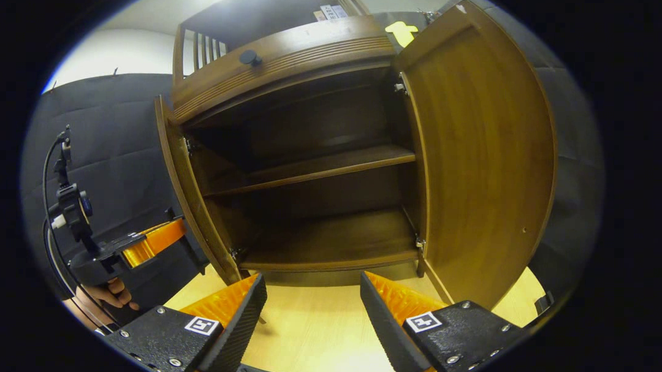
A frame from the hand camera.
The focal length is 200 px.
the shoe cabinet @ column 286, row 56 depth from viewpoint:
0.31 m
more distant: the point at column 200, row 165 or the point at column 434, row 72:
the point at column 200, row 165
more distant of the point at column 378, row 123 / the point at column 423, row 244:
the point at column 378, row 123
